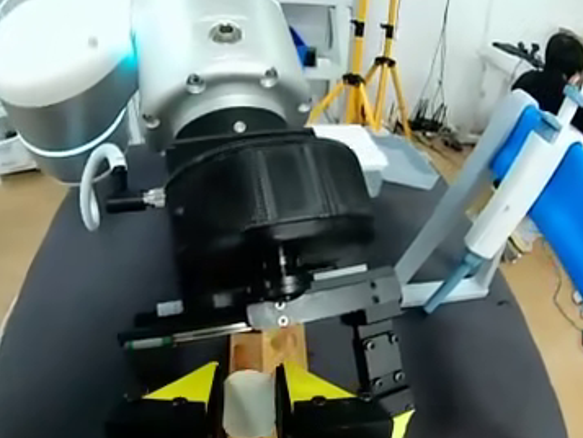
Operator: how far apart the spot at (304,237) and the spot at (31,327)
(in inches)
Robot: 16.5 inches
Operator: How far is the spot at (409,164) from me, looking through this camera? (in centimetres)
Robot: 60.9 centimetres
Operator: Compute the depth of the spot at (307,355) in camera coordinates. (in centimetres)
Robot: 34.2 centimetres
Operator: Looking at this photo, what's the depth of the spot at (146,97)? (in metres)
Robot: 0.154 metres
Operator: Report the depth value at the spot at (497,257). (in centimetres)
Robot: 35.6 centimetres
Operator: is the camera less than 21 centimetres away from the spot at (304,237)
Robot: Yes
